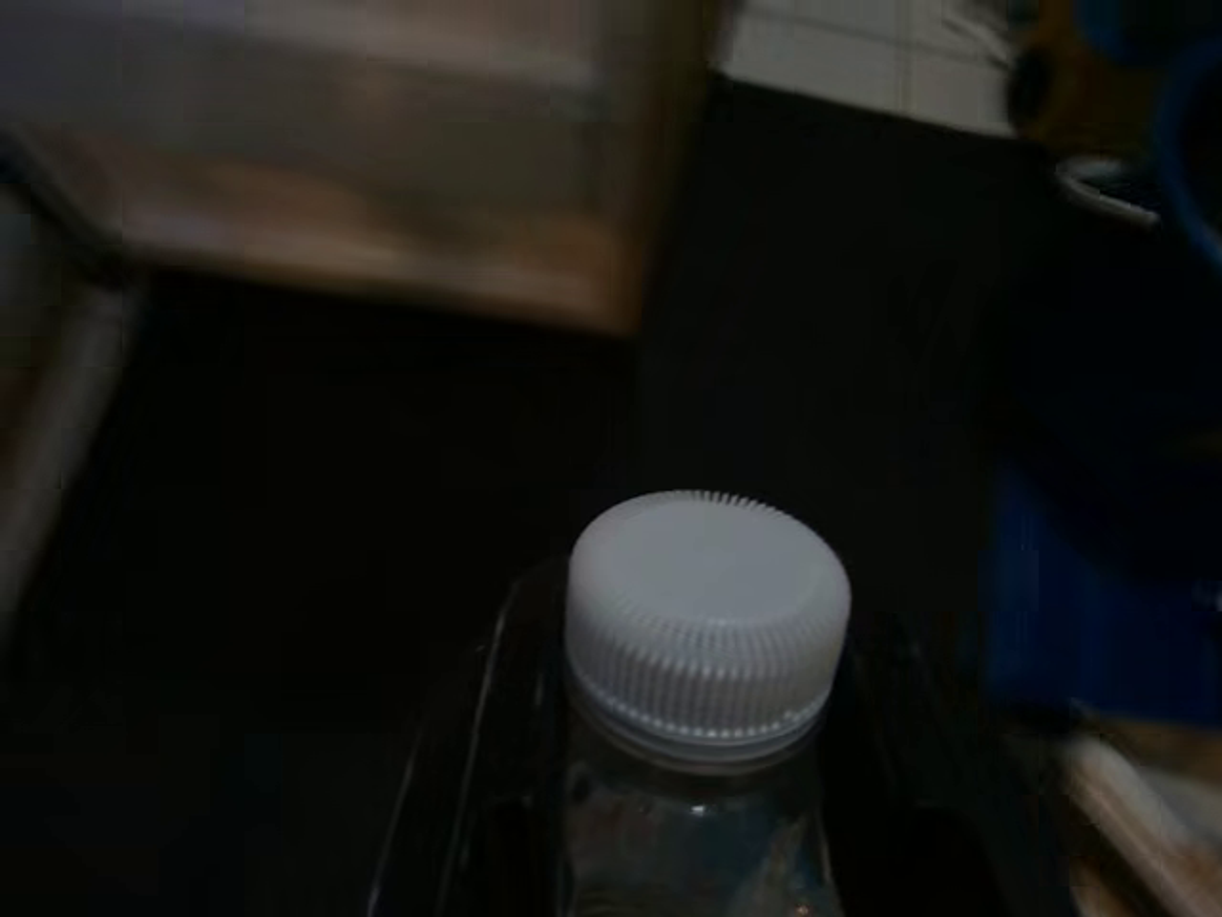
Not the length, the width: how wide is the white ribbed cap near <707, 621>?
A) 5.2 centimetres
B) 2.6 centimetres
B) 2.6 centimetres
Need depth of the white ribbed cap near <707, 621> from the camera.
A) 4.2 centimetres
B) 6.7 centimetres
B) 6.7 centimetres
